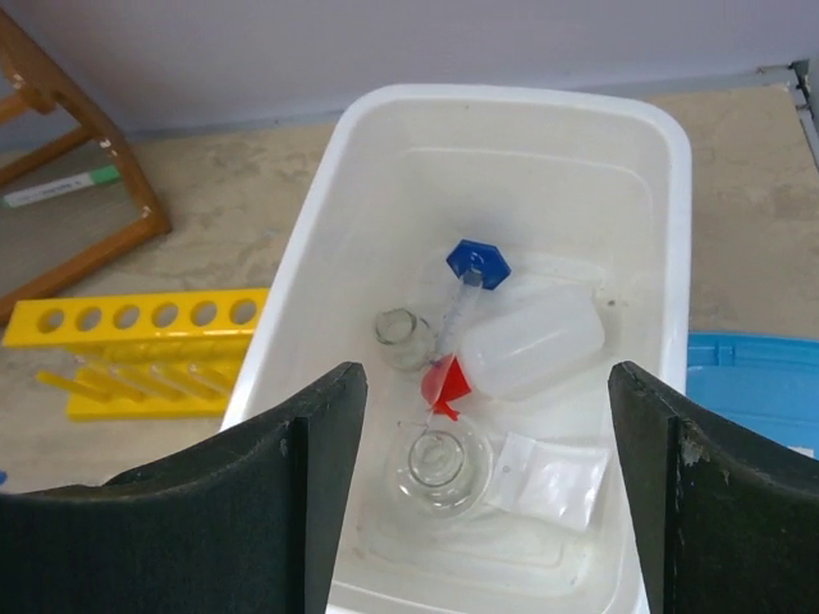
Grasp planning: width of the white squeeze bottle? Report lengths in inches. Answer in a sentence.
To grasp the white squeeze bottle, the gripper must open about 2.6 in.

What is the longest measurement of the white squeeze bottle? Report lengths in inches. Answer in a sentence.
A ruler laid along the white squeeze bottle would read about 4.5 in.

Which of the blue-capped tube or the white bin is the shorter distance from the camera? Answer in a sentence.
Between the white bin and the blue-capped tube, the nearer to the camera turns out to be the white bin.

